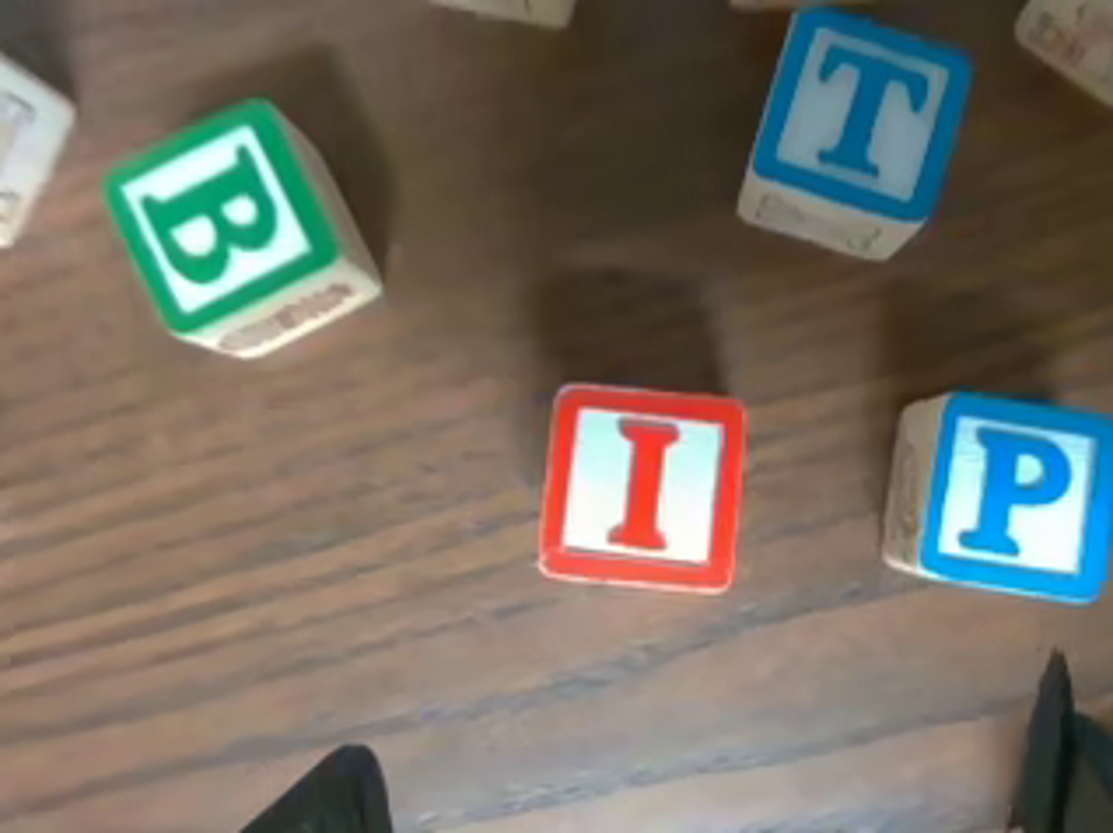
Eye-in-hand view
Q1. Is it false or true that the block at [649, 446] lies on the side of the blue-lettered cube at [866, 92] opposite the left?
A1. False.

Q2. In a horizontally flipped copy of this image, which side of the block at [649, 446] would the blue-lettered cube at [866, 92] be on, right or left?
A2. Left.

Q3. In a Cartesian frame with y pointing up over the image, would subtracting the y of the block at [649, 446] from the y of the blue-lettered cube at [866, 92] give a negative or positive number?
A3. Positive.

